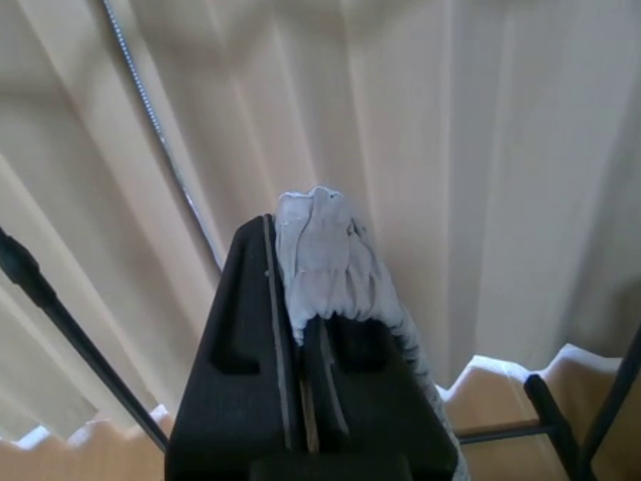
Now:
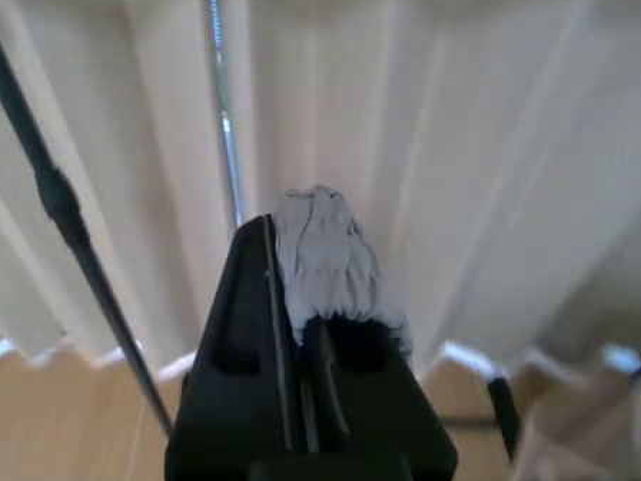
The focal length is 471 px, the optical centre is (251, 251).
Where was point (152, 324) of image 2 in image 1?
[169, 381]
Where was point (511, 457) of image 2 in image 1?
[563, 461]
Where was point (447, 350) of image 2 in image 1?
[476, 358]
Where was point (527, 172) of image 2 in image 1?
[481, 160]
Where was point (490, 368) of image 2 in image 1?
[524, 372]
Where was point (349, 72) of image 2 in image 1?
[274, 104]
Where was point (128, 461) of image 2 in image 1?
out of view
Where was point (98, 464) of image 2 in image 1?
out of view
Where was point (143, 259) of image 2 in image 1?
[143, 318]
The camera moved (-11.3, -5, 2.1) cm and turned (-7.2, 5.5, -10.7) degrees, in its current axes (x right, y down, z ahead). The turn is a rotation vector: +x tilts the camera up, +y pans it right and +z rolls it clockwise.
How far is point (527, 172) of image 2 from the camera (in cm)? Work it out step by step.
Match in image 1: (481, 160)
Lens distortion: small
Without the rotation = (481, 160) rotated by (7.2, -5.5, 10.7) degrees = (451, 143)
Parallax in x = 451 − 527 = -76 px
Pixels from centre = 451 − 251 = 200 px
Depth = (focal length × move right − pixels from centre × move ahead) / parallax = (471 × (-11.3) − 200 × 2.1) / (-76) = (-5322.3 − 420) / (-76) = -5742.3 / (-76) = 75.6 cm
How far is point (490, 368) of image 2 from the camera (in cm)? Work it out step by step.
Match in image 1: (524, 372)
Lens distortion: small
Without the rotation = (524, 372) rotated by (7.2, -5.5, 10.7) degrees = (441, 347)
Parallax in x = 441 − 490 = -49 px
Pixels from centre = 441 − 251 = 190 px
Depth = (focal length × move right − pixels from centre × move ahead) / parallax = (471 × (-11.3) − 190 × 2.1) / (-49) = (-5322.3 − 399) / (-49) = -5721.3 / (-49) = 116.8 cm
